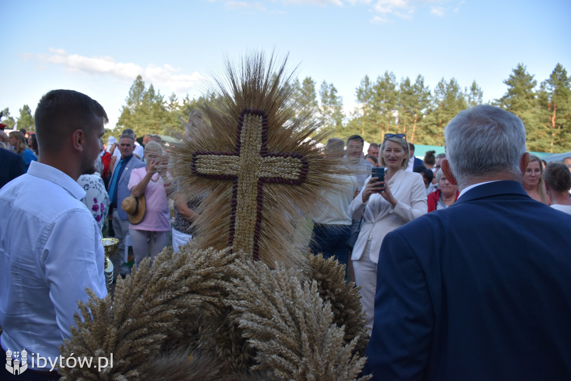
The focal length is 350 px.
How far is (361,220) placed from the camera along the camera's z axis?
159 inches

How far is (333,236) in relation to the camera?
3535mm

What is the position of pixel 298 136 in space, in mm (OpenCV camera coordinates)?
(50, -211, 1366)

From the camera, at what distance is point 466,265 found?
107 centimetres

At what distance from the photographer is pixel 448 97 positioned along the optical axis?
4097 centimetres

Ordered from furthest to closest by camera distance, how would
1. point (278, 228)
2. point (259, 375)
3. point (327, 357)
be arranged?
point (278, 228)
point (259, 375)
point (327, 357)

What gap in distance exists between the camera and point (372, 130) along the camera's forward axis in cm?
2384

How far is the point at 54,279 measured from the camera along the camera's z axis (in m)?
1.15

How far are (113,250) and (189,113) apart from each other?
3.38 feet

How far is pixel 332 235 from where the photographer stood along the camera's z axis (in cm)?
352

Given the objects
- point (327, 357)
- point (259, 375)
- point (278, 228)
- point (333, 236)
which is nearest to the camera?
point (327, 357)

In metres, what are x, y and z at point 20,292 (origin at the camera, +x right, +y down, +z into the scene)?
(-0.95, 0.37, 1.24)

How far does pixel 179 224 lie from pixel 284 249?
8.42 ft

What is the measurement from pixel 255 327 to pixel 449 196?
4.22m

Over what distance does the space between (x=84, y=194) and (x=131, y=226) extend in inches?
115

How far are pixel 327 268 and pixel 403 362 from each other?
1.35 ft

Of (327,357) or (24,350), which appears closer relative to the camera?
(327,357)

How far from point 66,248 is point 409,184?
2922 millimetres

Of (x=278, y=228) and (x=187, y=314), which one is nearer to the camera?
(x=187, y=314)

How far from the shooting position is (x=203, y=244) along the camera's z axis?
1.41 m

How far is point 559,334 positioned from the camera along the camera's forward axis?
105cm

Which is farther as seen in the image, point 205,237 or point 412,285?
point 205,237

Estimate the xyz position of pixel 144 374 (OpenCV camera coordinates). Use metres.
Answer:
(-0.40, 0.52, 0.97)
